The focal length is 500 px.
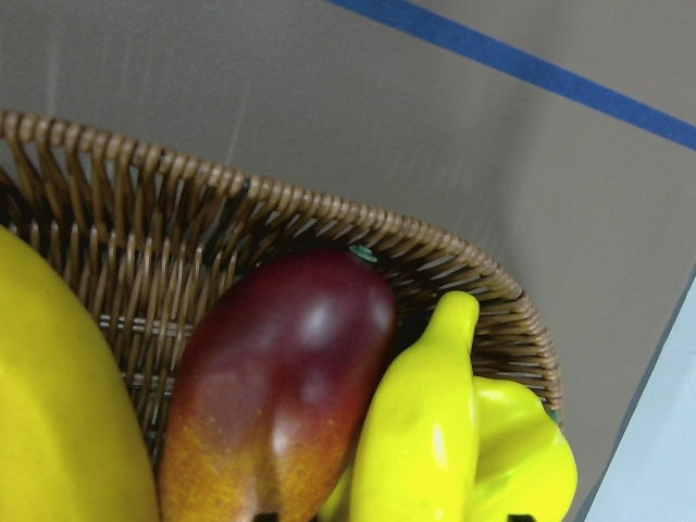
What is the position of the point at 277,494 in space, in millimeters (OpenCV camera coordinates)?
(-20, 66, 141)

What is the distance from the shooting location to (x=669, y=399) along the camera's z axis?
299 millimetres

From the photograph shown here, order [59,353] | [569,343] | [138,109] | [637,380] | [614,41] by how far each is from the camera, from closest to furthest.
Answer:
1. [59,353]
2. [138,109]
3. [614,41]
4. [569,343]
5. [637,380]

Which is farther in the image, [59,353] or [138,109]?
[138,109]

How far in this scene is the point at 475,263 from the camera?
16.9 cm

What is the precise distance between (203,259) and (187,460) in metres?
0.066

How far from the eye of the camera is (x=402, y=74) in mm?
188

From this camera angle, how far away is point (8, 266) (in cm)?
13.1

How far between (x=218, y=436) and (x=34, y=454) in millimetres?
46

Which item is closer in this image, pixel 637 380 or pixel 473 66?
pixel 473 66

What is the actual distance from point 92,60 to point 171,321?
90 mm

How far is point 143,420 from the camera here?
0.617ft

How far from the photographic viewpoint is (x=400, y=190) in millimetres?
202

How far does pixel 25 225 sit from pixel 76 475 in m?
0.079

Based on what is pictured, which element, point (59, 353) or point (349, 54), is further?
point (349, 54)

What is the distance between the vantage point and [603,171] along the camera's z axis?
229 millimetres

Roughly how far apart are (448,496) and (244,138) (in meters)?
0.131

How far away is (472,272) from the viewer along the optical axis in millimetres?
173

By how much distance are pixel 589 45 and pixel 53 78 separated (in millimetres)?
201

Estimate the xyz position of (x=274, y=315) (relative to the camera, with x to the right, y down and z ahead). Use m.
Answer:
(-0.021, 0.016, 0.144)

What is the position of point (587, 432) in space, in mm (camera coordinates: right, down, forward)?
(135, 98, 282)

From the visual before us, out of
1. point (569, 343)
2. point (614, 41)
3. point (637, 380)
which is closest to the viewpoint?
point (614, 41)

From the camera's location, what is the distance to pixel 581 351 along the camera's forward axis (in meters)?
0.260
